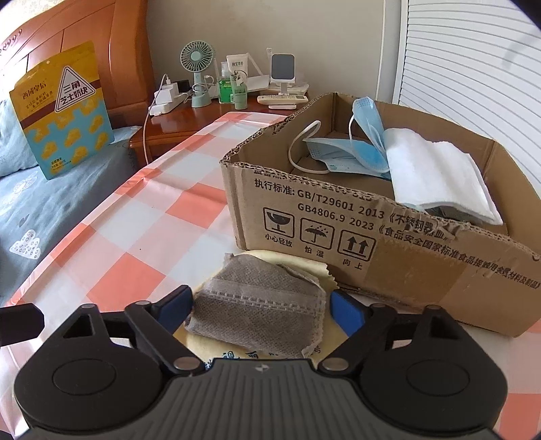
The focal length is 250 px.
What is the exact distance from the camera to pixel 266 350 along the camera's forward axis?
13.2 centimetres

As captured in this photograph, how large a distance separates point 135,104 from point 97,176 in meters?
0.313

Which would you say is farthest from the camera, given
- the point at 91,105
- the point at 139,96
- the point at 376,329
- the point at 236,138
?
the point at 139,96

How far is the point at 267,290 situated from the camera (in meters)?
0.145

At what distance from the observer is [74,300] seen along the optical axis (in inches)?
6.66

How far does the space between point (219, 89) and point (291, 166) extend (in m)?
0.560

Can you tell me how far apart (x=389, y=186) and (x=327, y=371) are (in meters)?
0.218

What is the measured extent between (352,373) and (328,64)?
0.962 meters

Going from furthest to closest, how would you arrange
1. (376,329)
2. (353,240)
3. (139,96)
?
(139,96) → (353,240) → (376,329)

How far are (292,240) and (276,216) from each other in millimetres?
20

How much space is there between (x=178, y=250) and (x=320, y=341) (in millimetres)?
136

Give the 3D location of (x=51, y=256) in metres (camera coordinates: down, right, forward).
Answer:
(0.026, -0.230, 0.204)

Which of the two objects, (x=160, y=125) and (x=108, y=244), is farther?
(x=160, y=125)

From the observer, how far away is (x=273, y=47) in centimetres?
70.7

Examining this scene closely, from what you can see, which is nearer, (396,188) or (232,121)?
(396,188)

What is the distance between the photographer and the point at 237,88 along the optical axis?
585 mm

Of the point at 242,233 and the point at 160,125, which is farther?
the point at 160,125

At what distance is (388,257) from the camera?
0.129 metres

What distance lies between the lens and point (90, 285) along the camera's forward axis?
0.592ft

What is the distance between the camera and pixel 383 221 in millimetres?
117

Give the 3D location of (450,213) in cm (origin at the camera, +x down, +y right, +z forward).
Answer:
(-1.5, 15.1, 15.9)

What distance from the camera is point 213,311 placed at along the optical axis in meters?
0.142

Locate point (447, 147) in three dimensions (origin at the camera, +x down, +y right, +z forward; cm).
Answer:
(-8.6, 18.7, 19.0)
